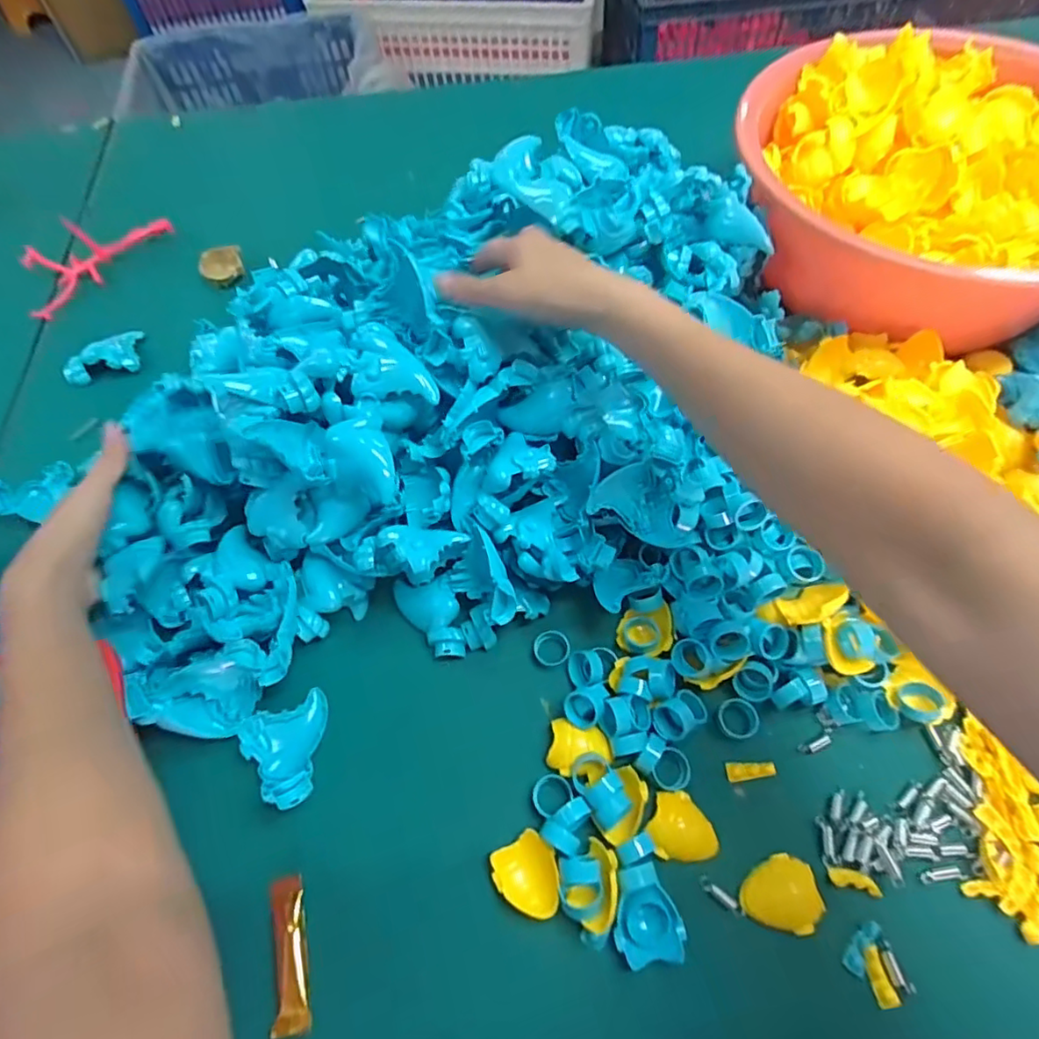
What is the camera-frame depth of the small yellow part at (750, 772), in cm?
37.9
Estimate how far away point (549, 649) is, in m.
0.416
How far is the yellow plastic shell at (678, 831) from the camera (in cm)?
36.6
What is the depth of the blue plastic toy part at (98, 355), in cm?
56.7
